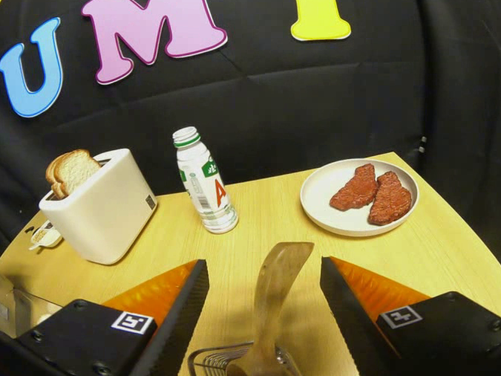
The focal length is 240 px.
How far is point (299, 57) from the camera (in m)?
0.542
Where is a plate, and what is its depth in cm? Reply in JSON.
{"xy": [320, 209], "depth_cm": 37.5}
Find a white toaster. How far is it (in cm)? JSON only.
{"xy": [103, 209], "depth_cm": 33.7}
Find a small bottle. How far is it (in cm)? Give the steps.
Pixel: (204, 185)
Opposite edges: (185, 188), (219, 173)
Apparent size = √((219 − 185)² + (188 − 173)²) = 37 px
Physical size ≈ 5.7 cm
Depth = focal length × physical size / apparent size = 240 × 5.7 / 37 = 37.0 cm
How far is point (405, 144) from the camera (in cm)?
68.5
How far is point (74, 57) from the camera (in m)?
0.447
